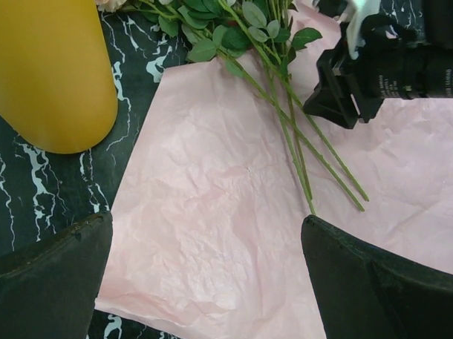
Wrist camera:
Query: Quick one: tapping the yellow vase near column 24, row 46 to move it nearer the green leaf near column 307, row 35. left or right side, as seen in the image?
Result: Left
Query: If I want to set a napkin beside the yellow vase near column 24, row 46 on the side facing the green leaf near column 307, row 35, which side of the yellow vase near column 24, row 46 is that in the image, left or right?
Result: Right
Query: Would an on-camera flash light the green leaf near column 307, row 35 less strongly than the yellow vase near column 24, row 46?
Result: Yes
